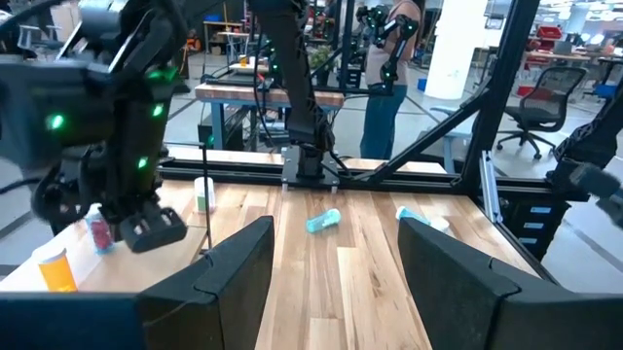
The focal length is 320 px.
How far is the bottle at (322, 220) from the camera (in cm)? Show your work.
Actual size ≈ 6.5 cm
Endpoints: (307, 227), (340, 213)
Size in pixels = √((340 - 307)² + (227 - 213)²) = 36 px
Distance from the camera = focal length · actual size / size in pixels = 320 · 6.5 / 36 = 57.8 cm
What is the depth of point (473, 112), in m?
0.623
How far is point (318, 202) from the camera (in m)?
0.645
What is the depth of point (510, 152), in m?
3.339
